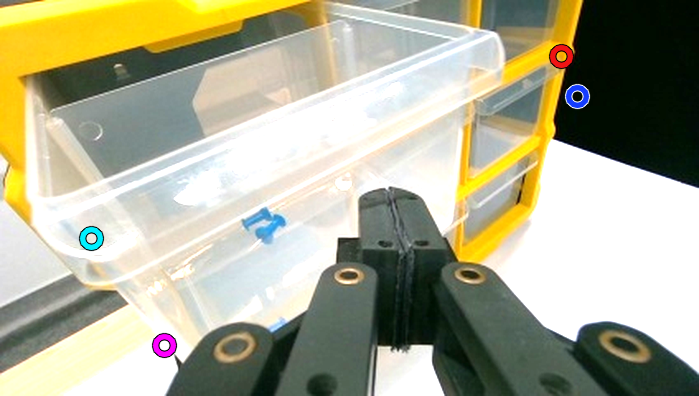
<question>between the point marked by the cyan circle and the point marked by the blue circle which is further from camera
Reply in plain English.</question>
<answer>I'd go with the point marked by the blue circle.</answer>
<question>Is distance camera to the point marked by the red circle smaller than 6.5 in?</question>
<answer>No</answer>
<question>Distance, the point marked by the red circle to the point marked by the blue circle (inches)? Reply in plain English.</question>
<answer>32.1 in</answer>
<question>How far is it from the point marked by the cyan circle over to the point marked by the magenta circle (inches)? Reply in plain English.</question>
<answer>Estimated: 14.9 in.</answer>
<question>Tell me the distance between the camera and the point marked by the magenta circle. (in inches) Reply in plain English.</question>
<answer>The camera is 14.6 in from the point marked by the magenta circle.</answer>
